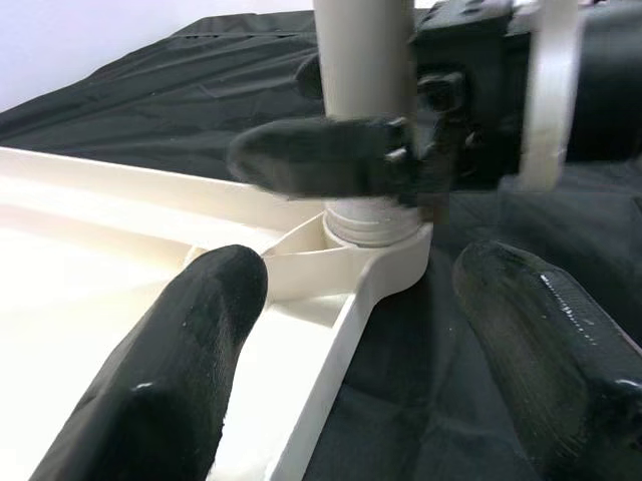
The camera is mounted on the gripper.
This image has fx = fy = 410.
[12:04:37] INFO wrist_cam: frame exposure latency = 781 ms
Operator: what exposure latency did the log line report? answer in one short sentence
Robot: the log reported an exposure latency of 781 ms.
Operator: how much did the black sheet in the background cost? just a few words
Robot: can't tell from the photo
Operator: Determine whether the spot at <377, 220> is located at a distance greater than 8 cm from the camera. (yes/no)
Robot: yes
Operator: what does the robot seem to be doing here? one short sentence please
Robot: it seems to be fitting a pale tube into the corner socket of a white tray-like piece, or pulling it out.
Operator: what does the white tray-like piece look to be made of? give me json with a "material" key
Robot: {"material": "plastic"}
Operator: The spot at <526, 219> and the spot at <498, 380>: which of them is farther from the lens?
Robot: spot at <526, 219>
